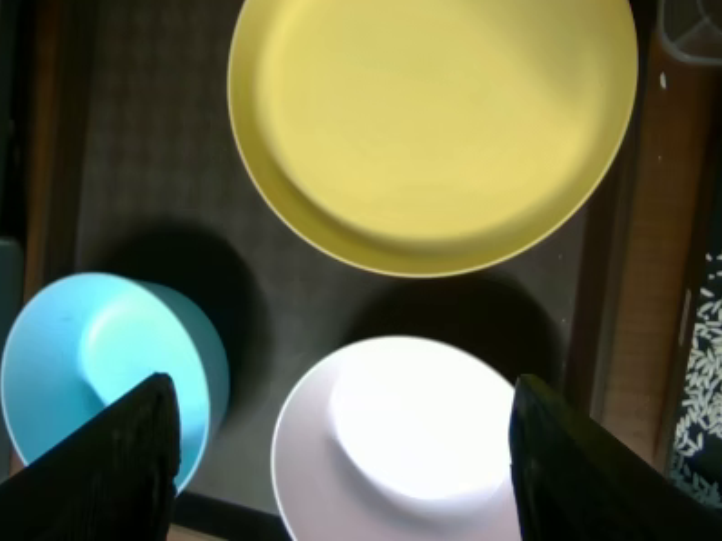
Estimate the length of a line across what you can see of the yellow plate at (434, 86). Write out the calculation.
True size ≈ 18.5 cm
Opposite edges: (229, 81), (635, 81)
Size in pixels = 635 - 229 = 406 px
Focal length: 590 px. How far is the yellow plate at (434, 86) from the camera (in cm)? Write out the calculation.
Distance = focal length * true size / size in pixels = 590 * 18.5 / 406 = 26.9 cm
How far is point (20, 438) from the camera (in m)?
0.297
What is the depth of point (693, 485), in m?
0.256
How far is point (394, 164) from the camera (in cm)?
28.7
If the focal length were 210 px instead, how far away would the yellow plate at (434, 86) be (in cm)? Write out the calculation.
Distance = focal length * true size / size in pixels = 210 * 18.5 / 406 = 9.6 cm
